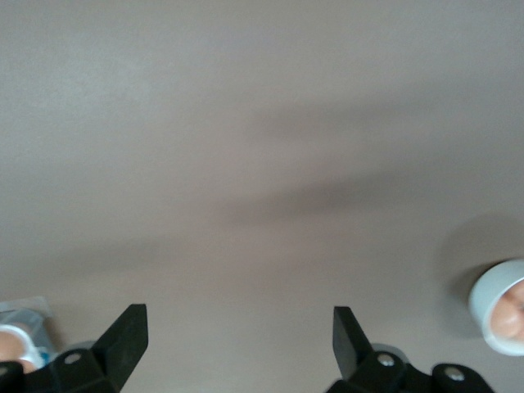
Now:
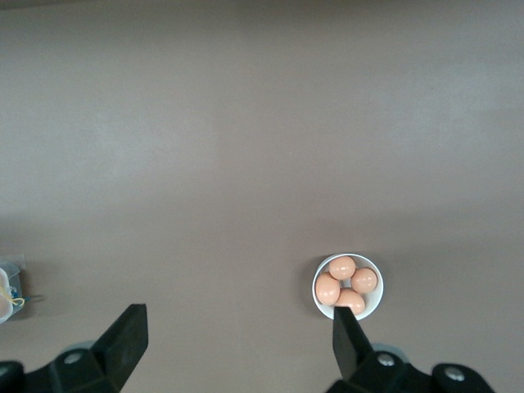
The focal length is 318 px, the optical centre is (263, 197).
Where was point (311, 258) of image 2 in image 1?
[470, 267]
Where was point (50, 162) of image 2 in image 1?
[59, 155]
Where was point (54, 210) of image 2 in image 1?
[80, 230]
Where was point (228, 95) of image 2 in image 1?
[368, 16]
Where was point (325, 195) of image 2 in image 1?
[505, 179]
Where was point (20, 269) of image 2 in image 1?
[44, 317]
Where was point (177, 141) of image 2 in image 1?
[278, 105]
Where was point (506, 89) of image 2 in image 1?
out of view
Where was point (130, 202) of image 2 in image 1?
[204, 210]
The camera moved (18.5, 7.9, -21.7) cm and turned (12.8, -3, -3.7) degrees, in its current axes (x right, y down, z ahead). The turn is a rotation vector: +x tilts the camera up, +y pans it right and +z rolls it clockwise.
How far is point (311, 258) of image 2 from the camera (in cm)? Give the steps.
Same point in image 1: (470, 267)
Lens distortion: small
With the camera's turn undone = (470, 267) rotated by (-12.8, 3, 3.7) degrees = (506, 367)
Parallax in x = 506 − 311 = 195 px
Pixels from centre = 506 − 263 = 243 px
Depth = (focal length × move right − pixels from centre × move ahead) / parallax = (318 × 18.5 − 243 × (-21.7)) / 195 = (5883 − (-5273.1)) / 195 = 11156.1 / 195 = 57.2 cm
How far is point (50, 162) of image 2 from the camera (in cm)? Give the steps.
Same point in image 1: (59, 155)
Lens distortion: small
With the camera's turn undone = (59, 155) rotated by (-12.8, 3, 3.7) degrees = (84, 214)
Parallax in y = 214 − 162 = 52 px
Pixels from centre = 214 − 197 = 17 px
Depth = (focal length × move down − pixels from centre × move ahead) / parallax = (318 × 7.9 − 17 × (-21.7)) / 52 = (2512.2 − (-368.9)) / 52 = 2881.1 / 52 = 55.4 cm
